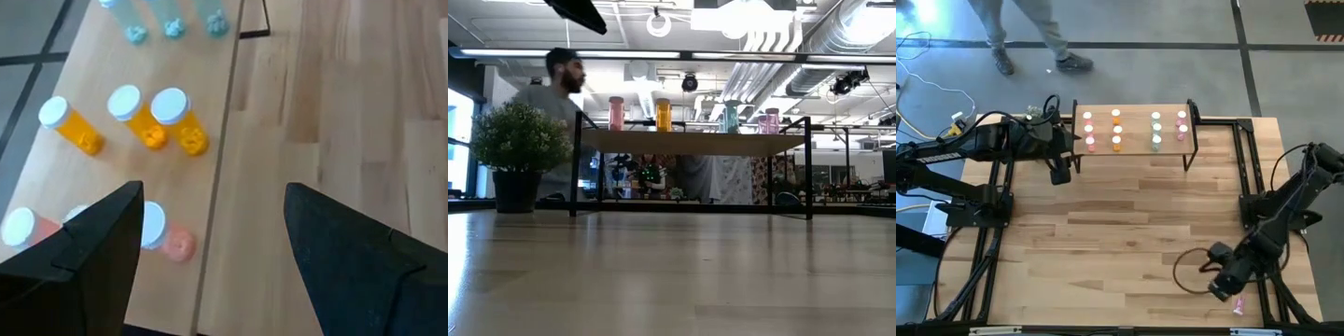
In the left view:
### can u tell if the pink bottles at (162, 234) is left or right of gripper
left

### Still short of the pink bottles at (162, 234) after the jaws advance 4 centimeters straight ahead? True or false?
true

